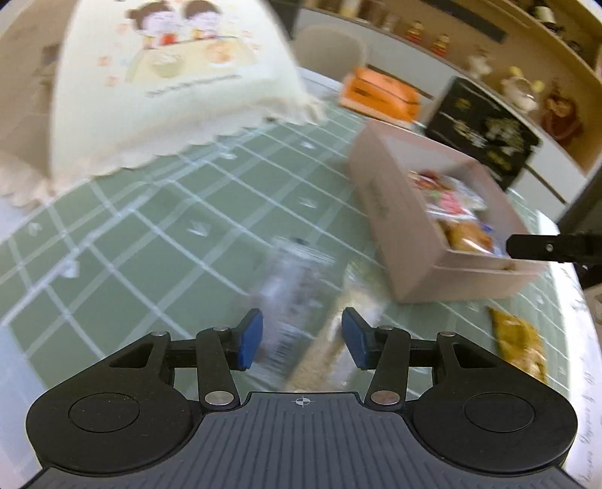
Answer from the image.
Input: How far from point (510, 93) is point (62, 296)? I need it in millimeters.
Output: 1609 mm
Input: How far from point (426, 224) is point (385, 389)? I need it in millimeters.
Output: 155 mm
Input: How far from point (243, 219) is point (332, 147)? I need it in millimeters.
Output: 187 mm
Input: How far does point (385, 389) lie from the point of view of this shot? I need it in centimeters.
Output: 6.1 cm
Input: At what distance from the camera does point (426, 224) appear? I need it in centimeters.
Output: 18.9 cm
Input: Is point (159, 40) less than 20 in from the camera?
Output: yes
